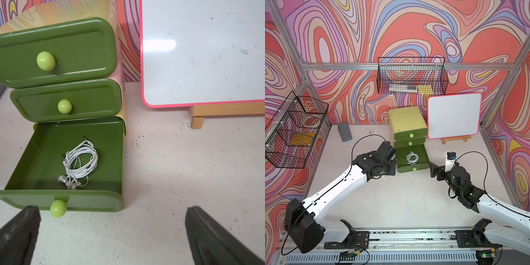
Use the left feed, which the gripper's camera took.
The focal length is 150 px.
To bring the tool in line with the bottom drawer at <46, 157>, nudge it left.
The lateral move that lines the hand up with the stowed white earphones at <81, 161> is 74 millimeters left.
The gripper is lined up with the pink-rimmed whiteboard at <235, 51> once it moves 221 millimeters right and 81 millimeters up.
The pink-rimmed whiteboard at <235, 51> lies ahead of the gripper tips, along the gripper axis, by 252 millimeters.
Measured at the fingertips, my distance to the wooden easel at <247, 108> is 344 millimeters.
